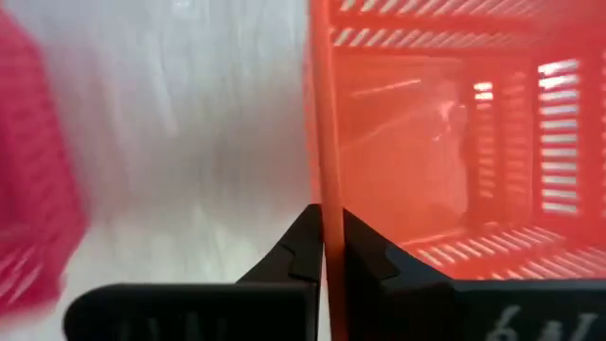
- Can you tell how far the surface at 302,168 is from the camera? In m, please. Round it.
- 0.16 metres.
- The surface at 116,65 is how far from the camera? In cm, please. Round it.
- 14 centimetres.
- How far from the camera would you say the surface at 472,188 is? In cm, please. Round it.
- 20 centimetres.
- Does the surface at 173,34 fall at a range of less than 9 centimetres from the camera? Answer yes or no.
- No.
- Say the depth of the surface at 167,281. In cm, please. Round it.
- 15 centimetres.
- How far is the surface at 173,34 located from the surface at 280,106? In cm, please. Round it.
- 6 centimetres.
